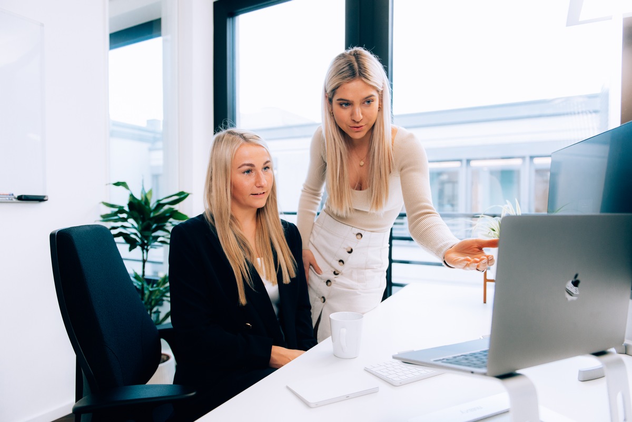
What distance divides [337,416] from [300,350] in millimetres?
666

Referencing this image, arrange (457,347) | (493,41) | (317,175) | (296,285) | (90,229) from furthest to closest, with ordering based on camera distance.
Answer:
(493,41), (317,175), (296,285), (90,229), (457,347)

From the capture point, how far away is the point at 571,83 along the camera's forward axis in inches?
75.7

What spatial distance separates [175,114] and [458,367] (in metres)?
2.73

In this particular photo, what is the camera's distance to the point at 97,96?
2.25 metres

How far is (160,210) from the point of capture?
2.39m

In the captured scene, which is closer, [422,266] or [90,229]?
[90,229]

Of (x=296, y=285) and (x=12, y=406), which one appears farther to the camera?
(x=12, y=406)

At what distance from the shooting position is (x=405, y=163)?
4.56ft

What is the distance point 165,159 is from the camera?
2.78 meters

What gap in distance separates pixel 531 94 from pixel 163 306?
9.11 ft

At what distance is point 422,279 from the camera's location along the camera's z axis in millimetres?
2396

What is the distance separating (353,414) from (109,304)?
2.09ft

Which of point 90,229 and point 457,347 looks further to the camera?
point 90,229

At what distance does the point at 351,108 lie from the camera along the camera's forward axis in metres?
1.39

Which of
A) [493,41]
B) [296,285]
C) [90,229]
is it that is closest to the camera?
[90,229]

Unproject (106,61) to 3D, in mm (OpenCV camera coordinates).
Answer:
(-1292, -918, 2293)

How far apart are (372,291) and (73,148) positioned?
187 cm

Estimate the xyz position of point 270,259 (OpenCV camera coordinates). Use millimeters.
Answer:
(-159, 171, 1315)

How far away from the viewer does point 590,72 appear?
1861 mm

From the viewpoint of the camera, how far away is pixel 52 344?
80.7 inches

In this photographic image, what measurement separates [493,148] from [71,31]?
8.68 ft

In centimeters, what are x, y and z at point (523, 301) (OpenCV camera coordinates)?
(29, 13, 53)
